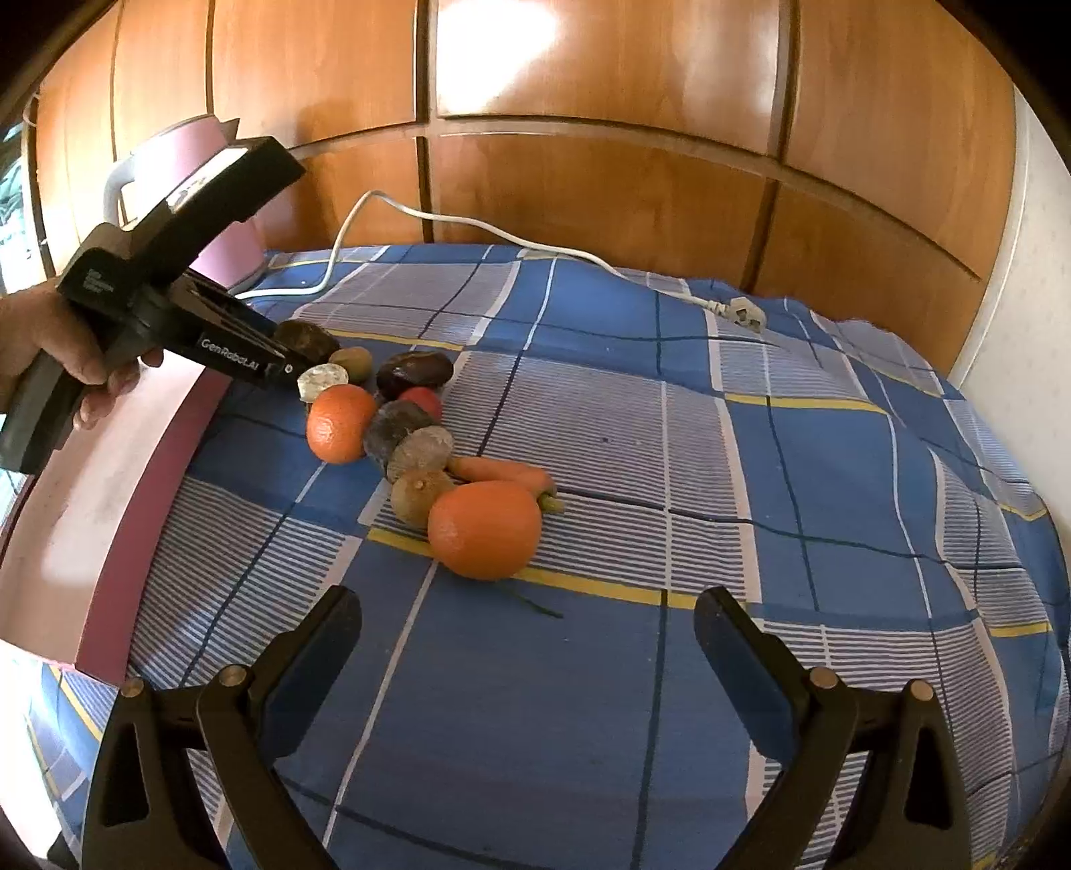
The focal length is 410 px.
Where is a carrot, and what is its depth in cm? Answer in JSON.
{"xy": [474, 469], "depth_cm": 17.4}
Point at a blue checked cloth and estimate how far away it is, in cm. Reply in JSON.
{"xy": [801, 466], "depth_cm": 20.6}
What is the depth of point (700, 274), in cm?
40.2
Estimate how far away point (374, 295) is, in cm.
33.1
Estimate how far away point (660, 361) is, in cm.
27.1
